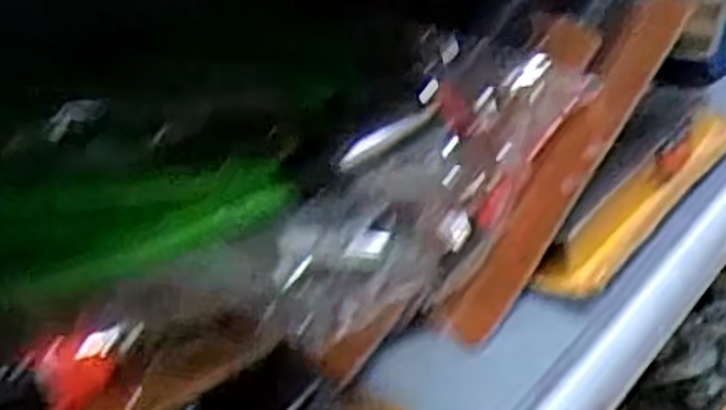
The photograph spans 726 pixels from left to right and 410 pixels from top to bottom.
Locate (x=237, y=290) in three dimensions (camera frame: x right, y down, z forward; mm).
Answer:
(-46, 32, 367)

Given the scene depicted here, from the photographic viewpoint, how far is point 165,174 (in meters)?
0.373

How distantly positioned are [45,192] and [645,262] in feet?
0.915

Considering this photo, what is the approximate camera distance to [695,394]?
0.714 m

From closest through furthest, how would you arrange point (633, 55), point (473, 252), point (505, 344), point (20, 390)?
point (20, 390) < point (473, 252) < point (505, 344) < point (633, 55)

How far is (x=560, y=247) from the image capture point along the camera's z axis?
18.39 inches

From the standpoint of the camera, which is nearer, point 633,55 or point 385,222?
point 385,222

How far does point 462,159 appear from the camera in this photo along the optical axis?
1.230 feet

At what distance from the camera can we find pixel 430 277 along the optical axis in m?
0.402

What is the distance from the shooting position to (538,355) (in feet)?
1.416

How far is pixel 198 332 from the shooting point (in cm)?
36.9

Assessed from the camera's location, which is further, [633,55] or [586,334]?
[633,55]

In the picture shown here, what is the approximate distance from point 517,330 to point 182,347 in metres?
0.158

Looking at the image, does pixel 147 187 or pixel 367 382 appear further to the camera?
pixel 367 382

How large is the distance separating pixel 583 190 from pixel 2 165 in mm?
264

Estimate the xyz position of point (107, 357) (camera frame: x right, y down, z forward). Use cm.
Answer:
(-9.1, 5.4, 35.8)

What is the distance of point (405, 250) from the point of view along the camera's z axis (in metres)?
0.392

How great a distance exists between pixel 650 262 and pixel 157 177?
24.6 centimetres

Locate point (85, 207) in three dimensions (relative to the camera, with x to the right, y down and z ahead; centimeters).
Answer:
(-10.3, 0.1, 37.4)

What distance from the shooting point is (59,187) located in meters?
0.374

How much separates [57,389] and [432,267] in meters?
0.148

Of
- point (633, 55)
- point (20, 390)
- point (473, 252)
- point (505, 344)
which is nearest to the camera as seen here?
point (20, 390)
